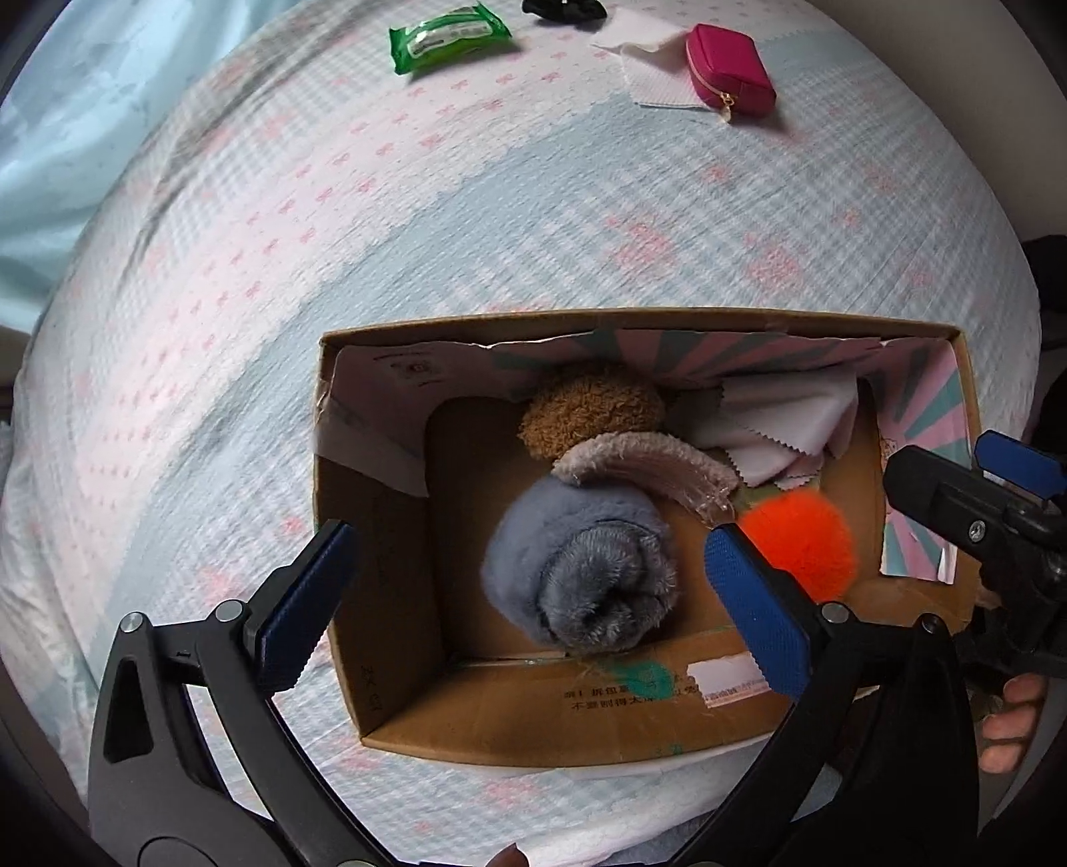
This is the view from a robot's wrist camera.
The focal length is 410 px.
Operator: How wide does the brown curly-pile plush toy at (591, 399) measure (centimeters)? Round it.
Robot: ~3 centimeters
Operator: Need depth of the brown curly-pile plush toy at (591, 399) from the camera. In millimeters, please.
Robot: ~166 millimeters
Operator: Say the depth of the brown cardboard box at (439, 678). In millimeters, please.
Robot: ~177 millimeters
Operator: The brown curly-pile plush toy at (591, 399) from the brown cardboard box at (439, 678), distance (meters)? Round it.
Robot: ~0.16 meters
